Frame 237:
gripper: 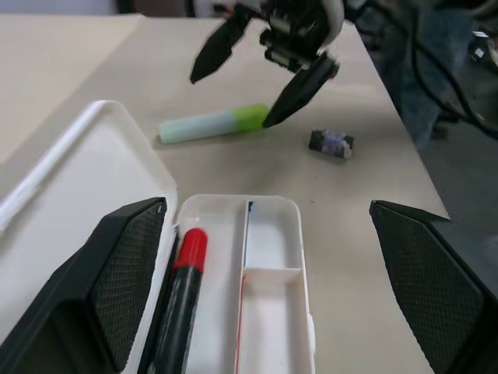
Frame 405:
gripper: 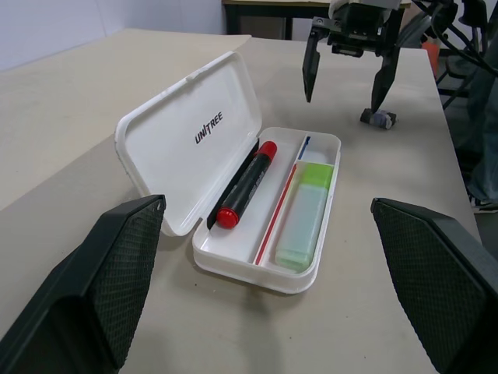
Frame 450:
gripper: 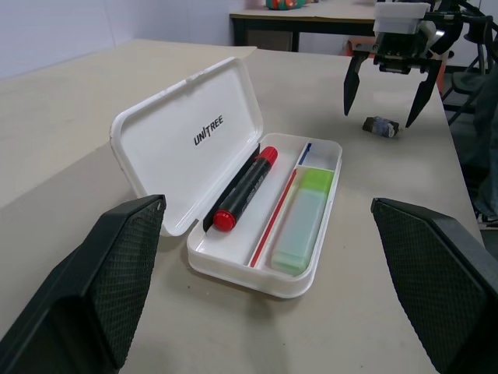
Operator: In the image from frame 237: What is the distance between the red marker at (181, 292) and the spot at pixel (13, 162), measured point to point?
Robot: 237 mm.
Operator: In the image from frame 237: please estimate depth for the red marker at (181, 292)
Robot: 166 mm.
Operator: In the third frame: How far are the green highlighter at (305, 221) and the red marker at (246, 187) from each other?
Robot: 56 mm.
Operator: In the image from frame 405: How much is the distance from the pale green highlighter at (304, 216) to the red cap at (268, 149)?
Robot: 93 mm.
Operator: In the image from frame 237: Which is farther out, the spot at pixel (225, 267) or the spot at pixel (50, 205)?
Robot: The spot at pixel (225, 267).
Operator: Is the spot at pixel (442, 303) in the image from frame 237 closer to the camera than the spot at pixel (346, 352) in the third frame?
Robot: Yes.
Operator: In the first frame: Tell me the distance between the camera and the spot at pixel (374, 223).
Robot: 103 mm.
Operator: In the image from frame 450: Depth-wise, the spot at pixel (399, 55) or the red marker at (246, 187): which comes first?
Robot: The red marker at (246, 187).
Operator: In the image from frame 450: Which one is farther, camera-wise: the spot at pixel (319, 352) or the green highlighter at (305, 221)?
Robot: The green highlighter at (305, 221).
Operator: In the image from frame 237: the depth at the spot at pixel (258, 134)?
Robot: 303 mm.
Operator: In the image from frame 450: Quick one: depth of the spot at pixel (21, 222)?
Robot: 246 mm.
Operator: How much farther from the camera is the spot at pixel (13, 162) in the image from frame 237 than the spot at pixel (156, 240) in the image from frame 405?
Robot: 188 mm.
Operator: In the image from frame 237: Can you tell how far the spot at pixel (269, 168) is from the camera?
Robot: 267 mm.
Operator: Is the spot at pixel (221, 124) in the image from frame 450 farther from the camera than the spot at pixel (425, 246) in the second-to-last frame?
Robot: Yes.
